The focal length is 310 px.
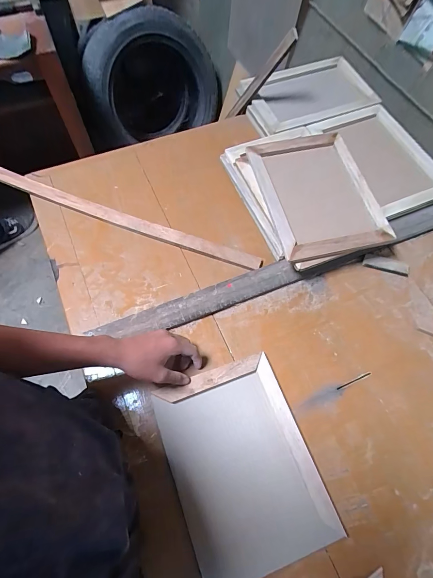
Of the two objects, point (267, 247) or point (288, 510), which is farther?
point (267, 247)

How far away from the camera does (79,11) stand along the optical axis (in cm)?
138.2

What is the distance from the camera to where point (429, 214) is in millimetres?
674

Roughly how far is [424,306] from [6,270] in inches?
67.66

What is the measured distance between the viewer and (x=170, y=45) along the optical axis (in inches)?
55.69

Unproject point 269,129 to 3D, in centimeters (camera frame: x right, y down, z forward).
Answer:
(12.9, -37.5, 80.2)

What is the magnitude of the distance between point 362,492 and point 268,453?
150 millimetres

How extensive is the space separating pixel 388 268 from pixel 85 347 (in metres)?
0.568

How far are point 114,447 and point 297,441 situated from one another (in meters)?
0.279

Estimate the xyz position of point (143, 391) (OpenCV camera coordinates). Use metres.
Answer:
(-0.122, 0.175, 0.491)

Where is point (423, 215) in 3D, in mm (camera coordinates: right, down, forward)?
(438, -147, 672)

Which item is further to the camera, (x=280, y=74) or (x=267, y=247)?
(x=280, y=74)

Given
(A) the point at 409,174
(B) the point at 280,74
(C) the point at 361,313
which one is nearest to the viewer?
(C) the point at 361,313

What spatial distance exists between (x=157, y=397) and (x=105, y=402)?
8.5 centimetres

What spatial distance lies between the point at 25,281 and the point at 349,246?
1519 mm

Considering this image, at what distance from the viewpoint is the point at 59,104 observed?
117.8 centimetres

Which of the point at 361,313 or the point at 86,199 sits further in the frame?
the point at 86,199

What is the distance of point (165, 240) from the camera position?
0.646m

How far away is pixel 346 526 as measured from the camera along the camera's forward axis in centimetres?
40.3

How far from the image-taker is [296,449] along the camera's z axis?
448 millimetres

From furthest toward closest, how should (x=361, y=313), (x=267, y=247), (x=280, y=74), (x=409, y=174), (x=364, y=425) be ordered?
1. (x=280, y=74)
2. (x=409, y=174)
3. (x=267, y=247)
4. (x=361, y=313)
5. (x=364, y=425)

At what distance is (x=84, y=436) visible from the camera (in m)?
0.301

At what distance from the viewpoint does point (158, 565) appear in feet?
1.246
